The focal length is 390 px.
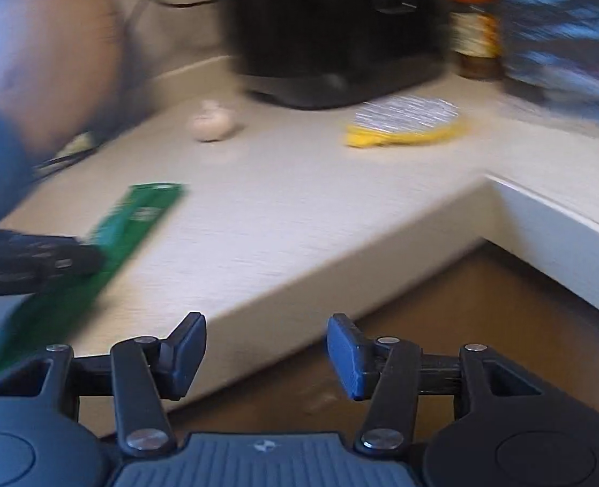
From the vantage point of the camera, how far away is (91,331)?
0.685 feet

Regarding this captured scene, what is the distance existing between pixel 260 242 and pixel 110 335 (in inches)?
4.26

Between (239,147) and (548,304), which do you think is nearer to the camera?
(548,304)

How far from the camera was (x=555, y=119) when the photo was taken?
312mm

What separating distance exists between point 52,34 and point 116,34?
109mm

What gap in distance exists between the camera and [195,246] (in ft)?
0.86

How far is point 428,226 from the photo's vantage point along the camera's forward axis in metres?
0.24

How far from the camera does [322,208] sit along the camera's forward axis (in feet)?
0.89

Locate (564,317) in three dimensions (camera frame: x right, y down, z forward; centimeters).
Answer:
(20.2, 5.8, 25.2)

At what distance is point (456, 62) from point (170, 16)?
0.49 metres

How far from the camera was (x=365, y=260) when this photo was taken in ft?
0.76

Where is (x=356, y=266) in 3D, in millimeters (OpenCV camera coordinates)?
(33, 13, 229)

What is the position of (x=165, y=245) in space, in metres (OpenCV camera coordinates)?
(-0.094, 0.002, 0.271)

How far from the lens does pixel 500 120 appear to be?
335 millimetres

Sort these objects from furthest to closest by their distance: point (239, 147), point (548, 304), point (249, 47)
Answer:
point (249, 47), point (239, 147), point (548, 304)

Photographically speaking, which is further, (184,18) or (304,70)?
(184,18)

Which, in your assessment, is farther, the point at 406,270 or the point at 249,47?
the point at 249,47

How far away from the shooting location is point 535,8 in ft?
0.92

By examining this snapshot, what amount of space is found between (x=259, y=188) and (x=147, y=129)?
0.34m

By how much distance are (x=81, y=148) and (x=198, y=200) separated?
31.0cm

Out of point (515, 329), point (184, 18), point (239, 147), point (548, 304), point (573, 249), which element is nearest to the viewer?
point (573, 249)

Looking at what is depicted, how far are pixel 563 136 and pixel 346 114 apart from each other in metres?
0.23

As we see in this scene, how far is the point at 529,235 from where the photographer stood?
0.24m
